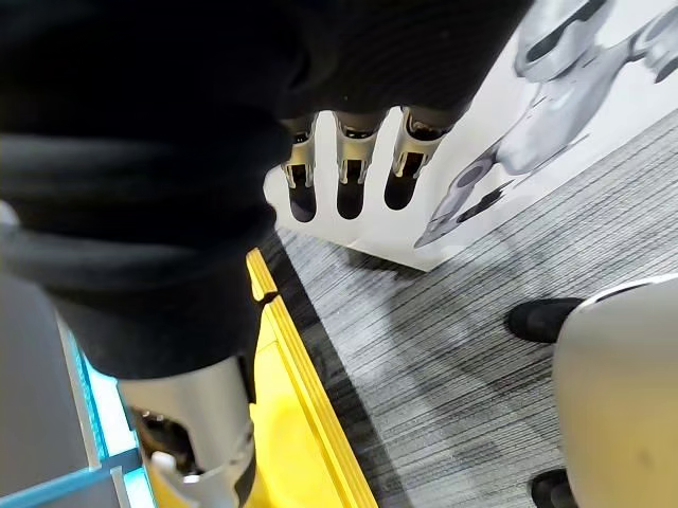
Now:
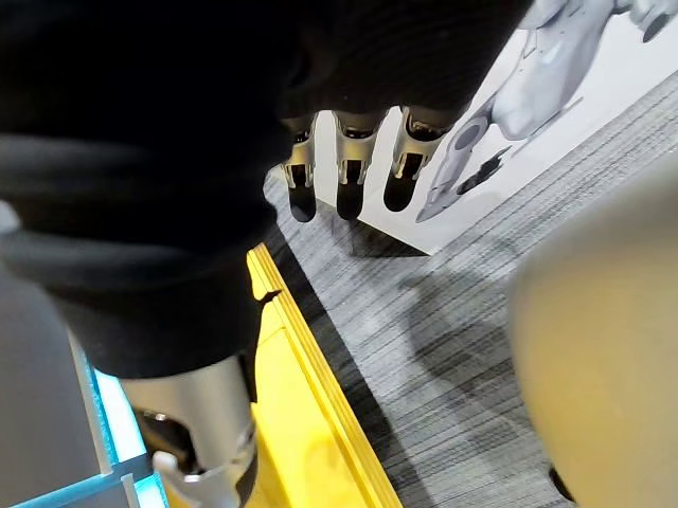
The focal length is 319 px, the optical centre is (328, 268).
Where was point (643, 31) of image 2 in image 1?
[656, 73]
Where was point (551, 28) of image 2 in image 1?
[563, 78]
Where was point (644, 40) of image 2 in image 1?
[656, 81]
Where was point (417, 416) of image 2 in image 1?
[405, 429]
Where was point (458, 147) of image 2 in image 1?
[460, 185]
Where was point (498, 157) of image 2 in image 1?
[500, 189]
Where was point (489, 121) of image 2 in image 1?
[493, 161]
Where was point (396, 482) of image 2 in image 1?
[381, 491]
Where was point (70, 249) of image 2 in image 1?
on the gripper
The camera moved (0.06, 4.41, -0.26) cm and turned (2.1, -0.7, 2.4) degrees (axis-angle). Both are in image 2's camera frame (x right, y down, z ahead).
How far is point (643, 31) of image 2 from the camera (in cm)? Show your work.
Same point in image 1: (656, 73)
Lens distortion: too large to triangulate
Depth by eye ≈ 29.1 cm
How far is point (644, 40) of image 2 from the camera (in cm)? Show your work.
Same point in image 1: (656, 81)
Lens distortion: too large to triangulate
Depth by eye ≈ 30.8 cm
